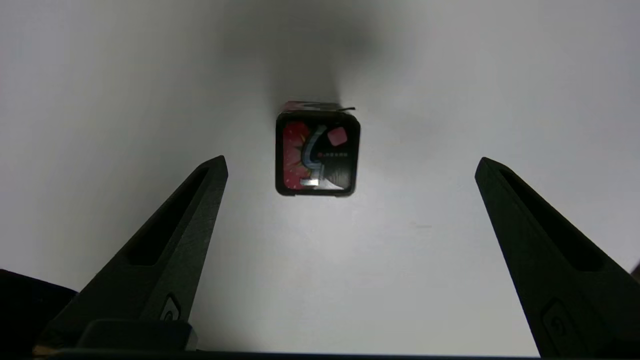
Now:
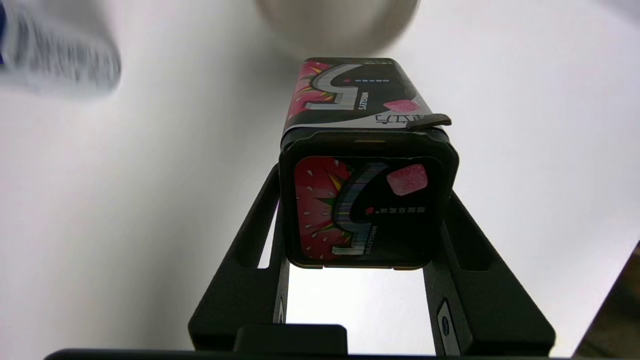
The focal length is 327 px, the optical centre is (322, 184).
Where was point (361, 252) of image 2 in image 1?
on the gripper
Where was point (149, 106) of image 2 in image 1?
out of view
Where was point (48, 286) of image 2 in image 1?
[79, 93]
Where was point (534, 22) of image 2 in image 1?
out of view
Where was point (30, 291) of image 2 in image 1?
[58, 98]
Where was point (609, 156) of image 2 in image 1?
out of view
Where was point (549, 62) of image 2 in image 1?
out of view
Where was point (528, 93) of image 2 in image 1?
out of view
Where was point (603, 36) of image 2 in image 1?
out of view
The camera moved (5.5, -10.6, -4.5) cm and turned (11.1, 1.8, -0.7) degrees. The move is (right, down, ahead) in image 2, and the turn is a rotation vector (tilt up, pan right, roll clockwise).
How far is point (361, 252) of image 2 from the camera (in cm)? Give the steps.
Same point in image 1: it moves with the camera, so can't triangulate
Depth: about 10.9 cm
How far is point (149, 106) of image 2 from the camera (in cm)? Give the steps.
Same point in image 1: out of view, so can't triangulate
Depth: about 26.6 cm
